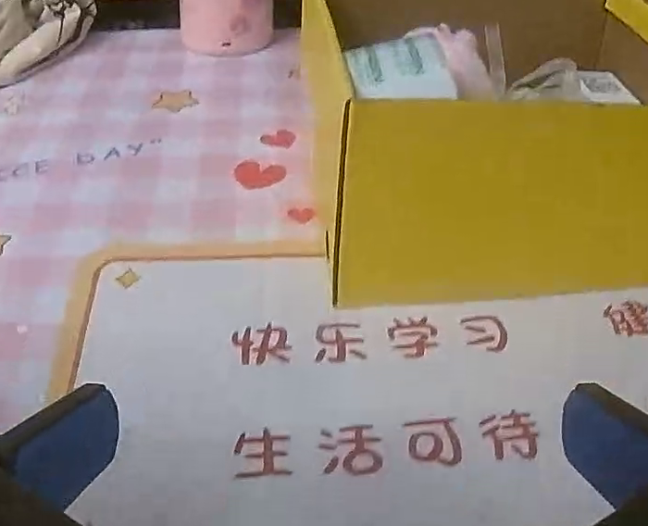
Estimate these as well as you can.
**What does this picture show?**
It shows a gripper's view of an open yellow box with some items inside, standing on a pink and white patterned surface with Chinese writing.

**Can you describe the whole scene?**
An open yellow cardboard box holding a few items sits on a surface with a pink checked pattern, hearts, stars and a white panel of red Chinese writing. Behind it are the lower part of a pink cylindrical object and a beige cloth-like item. Two dark gripper fingers with blue pads reach in from the bottom corners.

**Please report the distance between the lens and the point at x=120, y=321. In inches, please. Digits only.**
13.5

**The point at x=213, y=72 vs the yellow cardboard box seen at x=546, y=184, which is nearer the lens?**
yellow cardboard box seen at x=546, y=184

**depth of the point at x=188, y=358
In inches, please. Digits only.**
12.9

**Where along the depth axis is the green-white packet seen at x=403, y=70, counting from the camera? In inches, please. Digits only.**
11.9

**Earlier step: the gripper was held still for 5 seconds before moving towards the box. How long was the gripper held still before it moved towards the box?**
5 seconds

